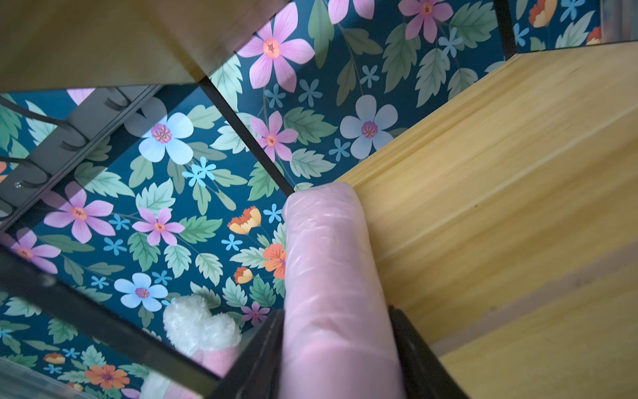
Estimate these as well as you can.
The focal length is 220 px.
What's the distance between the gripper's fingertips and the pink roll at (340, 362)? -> It measures 0.029 meters.
